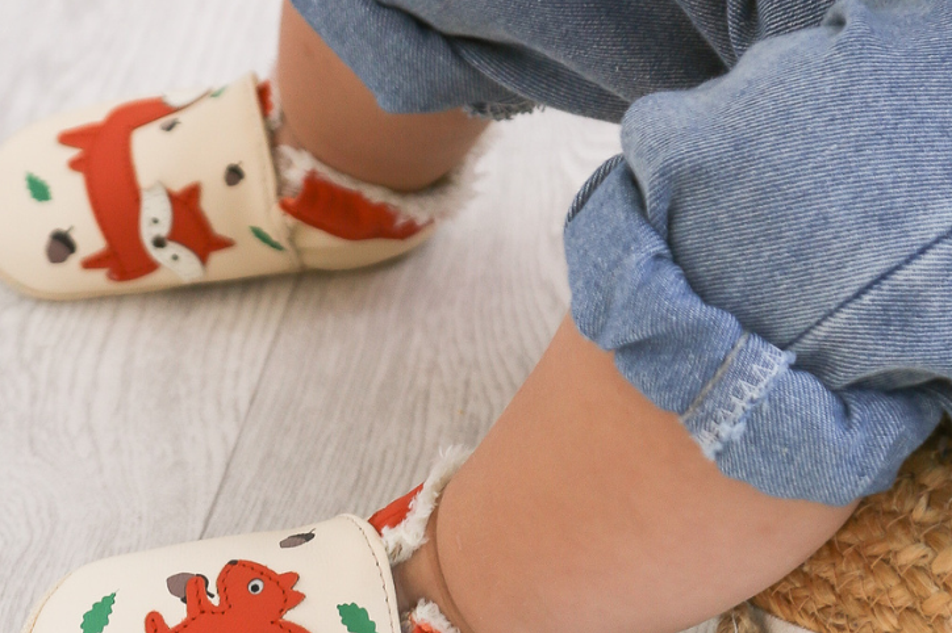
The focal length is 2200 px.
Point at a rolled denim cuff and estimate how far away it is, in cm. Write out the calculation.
Location: (726, 364)
Edges: (566, 235), (884, 487)
Apparent size = sqrt((884 - 566)^2 + (487 - 235)^2) = 406 px
Actual size: about 8.3 cm
Depth = focal length * actual size / apparent size = 2200 * 8.3 / 406 = 45.0 cm
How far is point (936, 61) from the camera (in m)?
0.44
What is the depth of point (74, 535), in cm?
60.8
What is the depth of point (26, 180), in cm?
68.6
